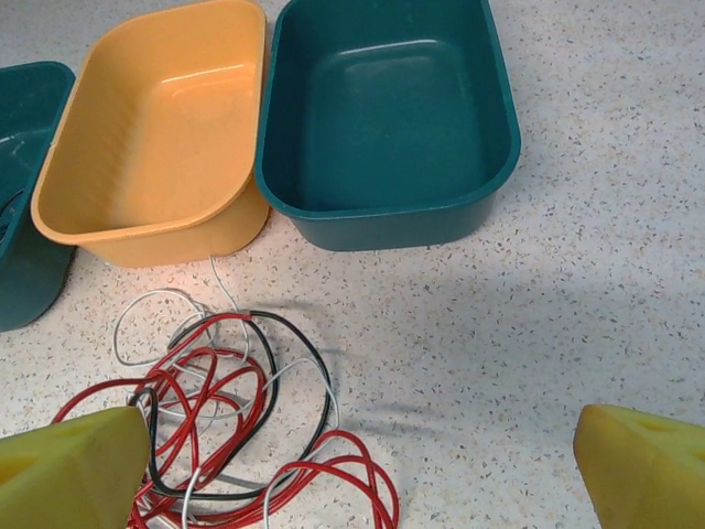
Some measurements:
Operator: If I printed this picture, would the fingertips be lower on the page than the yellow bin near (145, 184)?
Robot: yes
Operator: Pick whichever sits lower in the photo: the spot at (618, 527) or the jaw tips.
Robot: the spot at (618, 527)
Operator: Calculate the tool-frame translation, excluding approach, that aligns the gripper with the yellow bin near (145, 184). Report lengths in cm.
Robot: left 18.4 centimeters and down 2.7 centimeters
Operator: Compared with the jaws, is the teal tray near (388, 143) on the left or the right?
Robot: right
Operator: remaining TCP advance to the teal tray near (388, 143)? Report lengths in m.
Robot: 0.289 meters
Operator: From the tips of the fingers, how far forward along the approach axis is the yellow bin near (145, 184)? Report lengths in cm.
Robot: 29.8 centimeters
